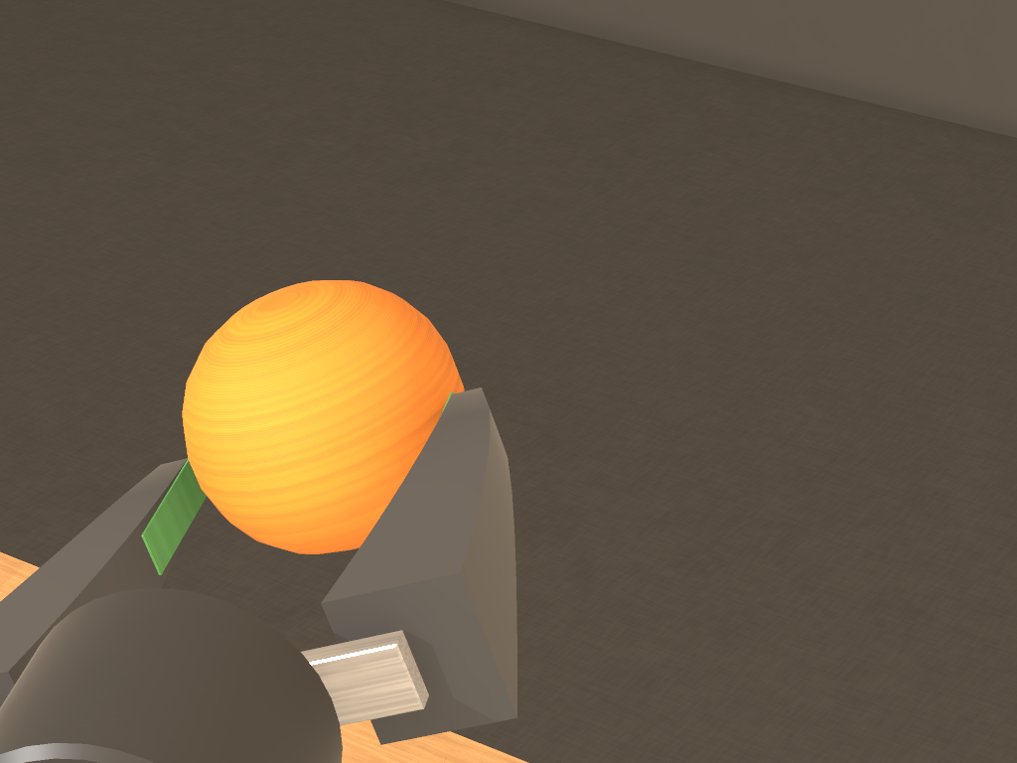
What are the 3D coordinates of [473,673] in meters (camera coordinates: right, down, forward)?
(-0.007, 0.058, 0.498)

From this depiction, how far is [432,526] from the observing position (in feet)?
1.71

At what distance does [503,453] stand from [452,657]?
9.4 centimetres

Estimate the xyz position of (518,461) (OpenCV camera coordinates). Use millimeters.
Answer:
(13, 97, 3018)

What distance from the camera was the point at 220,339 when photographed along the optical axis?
606mm

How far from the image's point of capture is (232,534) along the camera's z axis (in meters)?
2.84

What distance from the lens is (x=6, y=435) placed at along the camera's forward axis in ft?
10.00

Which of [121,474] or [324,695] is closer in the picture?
[324,695]

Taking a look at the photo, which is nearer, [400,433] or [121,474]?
[400,433]

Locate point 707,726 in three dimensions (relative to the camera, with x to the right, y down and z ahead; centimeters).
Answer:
(20.1, 34.8, 251.8)

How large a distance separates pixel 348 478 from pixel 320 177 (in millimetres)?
3272

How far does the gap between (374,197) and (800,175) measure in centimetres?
66.8

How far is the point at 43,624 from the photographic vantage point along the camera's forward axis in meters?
0.54

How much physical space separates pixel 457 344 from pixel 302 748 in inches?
111.58

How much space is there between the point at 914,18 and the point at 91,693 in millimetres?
3758

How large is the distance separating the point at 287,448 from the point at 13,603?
2.86 inches

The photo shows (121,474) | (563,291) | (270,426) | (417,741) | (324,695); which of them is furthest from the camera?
(563,291)

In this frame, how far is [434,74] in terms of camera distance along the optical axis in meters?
4.27

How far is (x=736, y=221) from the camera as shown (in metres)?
3.71

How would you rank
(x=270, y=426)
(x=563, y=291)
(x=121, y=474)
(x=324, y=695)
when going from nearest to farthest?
(x=324, y=695), (x=270, y=426), (x=121, y=474), (x=563, y=291)

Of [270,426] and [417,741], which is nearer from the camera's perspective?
[270,426]

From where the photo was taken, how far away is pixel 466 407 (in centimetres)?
59.1

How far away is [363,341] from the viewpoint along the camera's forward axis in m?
0.59
